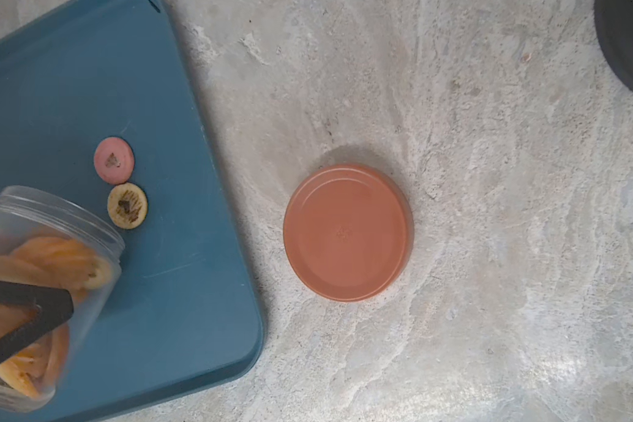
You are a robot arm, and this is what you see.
Q: From the camera's view, which side of the jar @ (30, 237) should you push, left or right, to slide it toward the brown lid @ (348, 215)?
A: Left
Q: Which way should the camera pan to push the tray @ (82, 77) out of the frame as quickly as possible: left or right?
A: Right
Q: Which direction, left or right, must x grow across the image so that the jar @ (30, 237) gets a smaller x than the brown lid @ (348, 215)?
A: Right
